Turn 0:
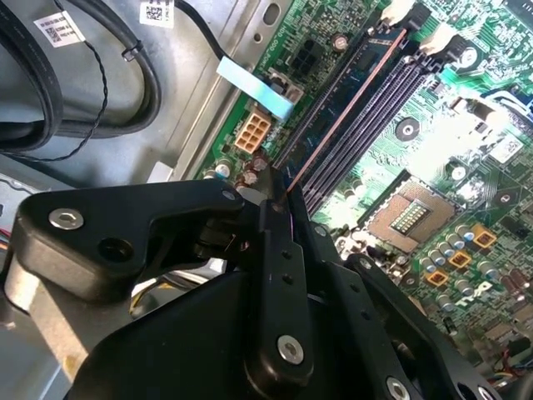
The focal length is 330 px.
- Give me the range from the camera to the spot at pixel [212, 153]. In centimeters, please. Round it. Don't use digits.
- Seventeen centimetres.
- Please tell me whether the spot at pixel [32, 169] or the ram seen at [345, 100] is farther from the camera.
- The spot at pixel [32, 169].
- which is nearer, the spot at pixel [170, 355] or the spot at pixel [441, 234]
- The spot at pixel [170, 355].
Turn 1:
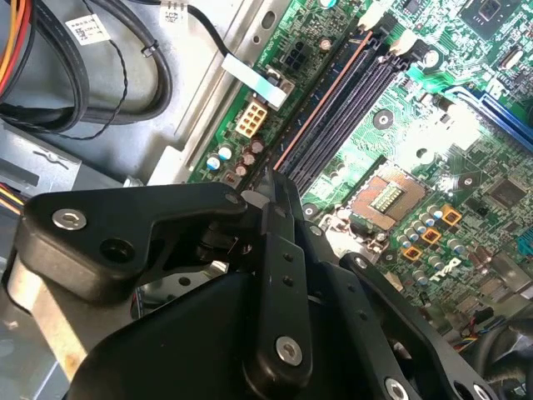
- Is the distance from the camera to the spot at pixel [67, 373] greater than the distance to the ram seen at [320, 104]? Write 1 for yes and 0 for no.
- 0
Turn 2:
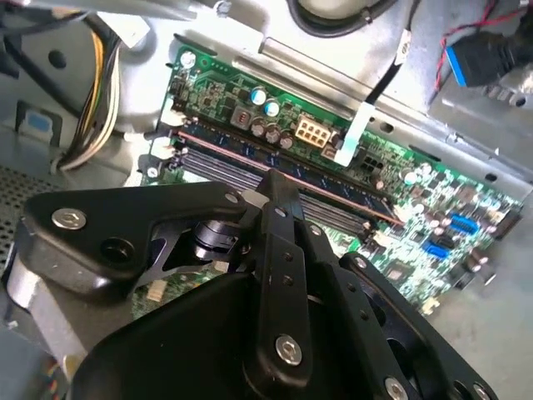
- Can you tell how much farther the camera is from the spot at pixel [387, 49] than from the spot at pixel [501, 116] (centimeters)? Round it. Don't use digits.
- Four centimetres.
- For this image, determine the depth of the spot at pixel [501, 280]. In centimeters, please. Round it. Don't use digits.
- Twenty-two centimetres.
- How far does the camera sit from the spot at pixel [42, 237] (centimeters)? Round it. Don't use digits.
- Six centimetres.
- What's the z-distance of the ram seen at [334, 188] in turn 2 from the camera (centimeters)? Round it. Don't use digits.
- Nineteen centimetres.
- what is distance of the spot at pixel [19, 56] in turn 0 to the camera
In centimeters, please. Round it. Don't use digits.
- Thirteen centimetres.
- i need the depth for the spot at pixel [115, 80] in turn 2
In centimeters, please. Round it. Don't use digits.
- Nineteen centimetres.
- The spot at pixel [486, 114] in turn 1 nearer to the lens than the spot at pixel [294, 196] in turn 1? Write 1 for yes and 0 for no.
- 0
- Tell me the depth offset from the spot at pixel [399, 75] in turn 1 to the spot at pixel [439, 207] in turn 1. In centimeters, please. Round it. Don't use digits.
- Four centimetres.
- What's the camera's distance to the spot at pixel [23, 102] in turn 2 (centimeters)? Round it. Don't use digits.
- Twenty centimetres.
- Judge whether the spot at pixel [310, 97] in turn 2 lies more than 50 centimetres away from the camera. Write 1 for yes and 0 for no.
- 0
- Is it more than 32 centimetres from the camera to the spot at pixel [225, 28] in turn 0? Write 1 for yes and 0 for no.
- 0
